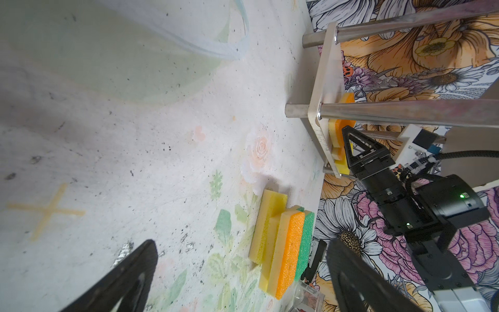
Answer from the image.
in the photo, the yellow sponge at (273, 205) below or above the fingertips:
Above.
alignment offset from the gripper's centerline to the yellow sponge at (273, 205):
Right by 5.0 centimetres; down by 12.8 centimetres.
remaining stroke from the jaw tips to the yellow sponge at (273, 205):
17.0 centimetres.
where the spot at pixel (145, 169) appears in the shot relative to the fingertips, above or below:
Above.
